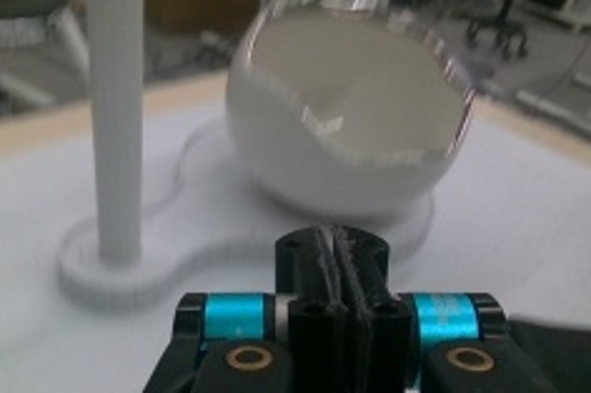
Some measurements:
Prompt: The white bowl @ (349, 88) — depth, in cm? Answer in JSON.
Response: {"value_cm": 34.3}

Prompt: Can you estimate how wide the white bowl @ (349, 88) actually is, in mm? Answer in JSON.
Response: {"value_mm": 120}

